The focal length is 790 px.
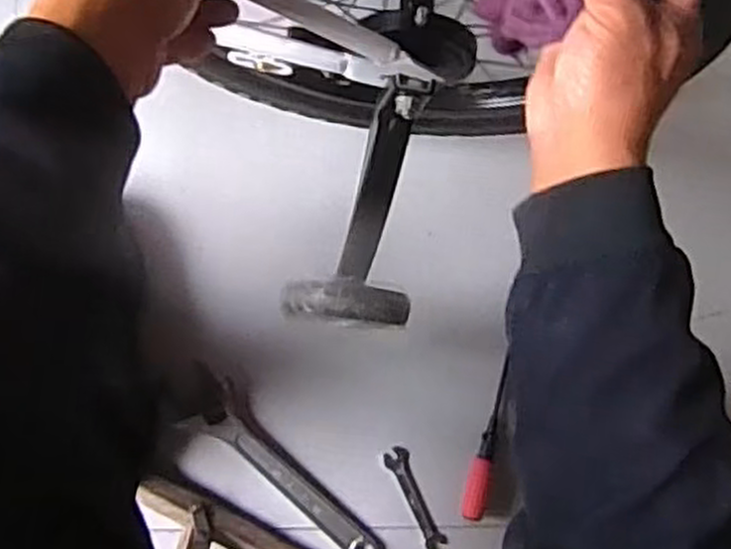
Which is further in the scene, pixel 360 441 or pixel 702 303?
pixel 702 303

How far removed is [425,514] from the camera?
85.8cm

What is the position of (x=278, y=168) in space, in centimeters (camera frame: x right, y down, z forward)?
(-8.6, -10.7, 79.8)

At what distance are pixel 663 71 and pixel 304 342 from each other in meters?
0.516

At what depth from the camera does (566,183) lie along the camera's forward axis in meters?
0.397

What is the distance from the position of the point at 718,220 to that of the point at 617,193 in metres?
0.631

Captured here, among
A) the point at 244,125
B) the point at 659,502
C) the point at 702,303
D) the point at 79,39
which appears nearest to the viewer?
the point at 79,39

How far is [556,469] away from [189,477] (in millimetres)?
512

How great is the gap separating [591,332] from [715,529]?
10.4 cm

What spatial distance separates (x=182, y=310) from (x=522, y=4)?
0.469 metres

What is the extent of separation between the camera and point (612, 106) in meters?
0.383

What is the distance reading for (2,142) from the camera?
29.0cm

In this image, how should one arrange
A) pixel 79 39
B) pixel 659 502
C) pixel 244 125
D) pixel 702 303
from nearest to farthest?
pixel 79 39 < pixel 659 502 < pixel 244 125 < pixel 702 303

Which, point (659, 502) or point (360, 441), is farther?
point (360, 441)

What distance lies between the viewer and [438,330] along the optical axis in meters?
0.837

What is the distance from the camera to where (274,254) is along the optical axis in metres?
0.818

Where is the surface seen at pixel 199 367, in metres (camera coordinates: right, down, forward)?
(-0.163, 0.092, 0.799)

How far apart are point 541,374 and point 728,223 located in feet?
2.147

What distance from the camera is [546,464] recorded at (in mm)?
392

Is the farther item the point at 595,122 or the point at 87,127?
the point at 595,122

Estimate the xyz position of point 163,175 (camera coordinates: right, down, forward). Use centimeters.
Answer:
(-20.9, -10.4, 83.7)

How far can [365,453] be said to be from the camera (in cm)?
84.4

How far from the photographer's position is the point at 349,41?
1.650 feet
